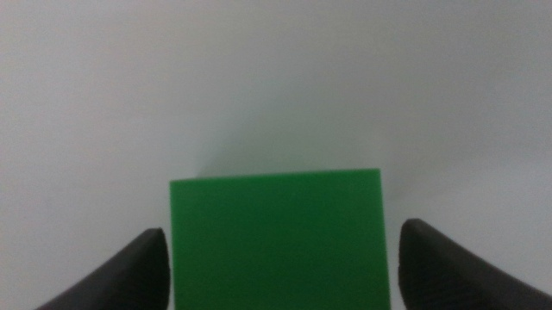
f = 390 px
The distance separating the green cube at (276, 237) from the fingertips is 1.7 centimeters.
